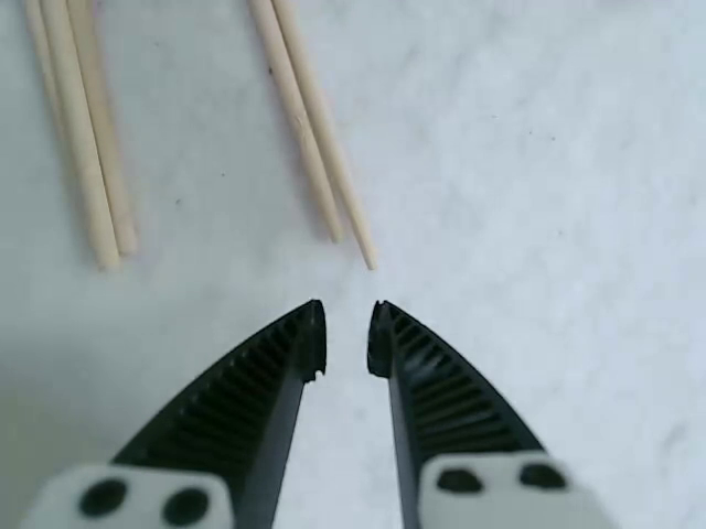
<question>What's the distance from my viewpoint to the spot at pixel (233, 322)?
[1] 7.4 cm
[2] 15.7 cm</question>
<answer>[2] 15.7 cm</answer>
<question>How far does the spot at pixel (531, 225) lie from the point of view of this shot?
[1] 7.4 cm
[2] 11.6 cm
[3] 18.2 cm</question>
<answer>[3] 18.2 cm</answer>
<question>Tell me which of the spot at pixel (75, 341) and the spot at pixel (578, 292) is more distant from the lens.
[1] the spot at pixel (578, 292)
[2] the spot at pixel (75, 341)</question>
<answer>[1] the spot at pixel (578, 292)</answer>
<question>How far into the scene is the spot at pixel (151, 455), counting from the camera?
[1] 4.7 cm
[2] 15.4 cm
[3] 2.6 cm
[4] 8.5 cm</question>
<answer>[4] 8.5 cm</answer>
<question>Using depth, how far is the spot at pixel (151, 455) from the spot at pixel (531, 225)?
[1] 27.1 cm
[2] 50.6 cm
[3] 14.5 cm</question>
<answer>[3] 14.5 cm</answer>
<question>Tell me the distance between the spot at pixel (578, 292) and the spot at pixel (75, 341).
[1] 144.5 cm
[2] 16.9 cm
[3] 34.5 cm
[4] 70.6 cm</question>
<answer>[2] 16.9 cm</answer>
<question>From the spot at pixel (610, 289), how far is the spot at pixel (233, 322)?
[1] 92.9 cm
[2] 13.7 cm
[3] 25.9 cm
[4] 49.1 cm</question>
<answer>[2] 13.7 cm</answer>
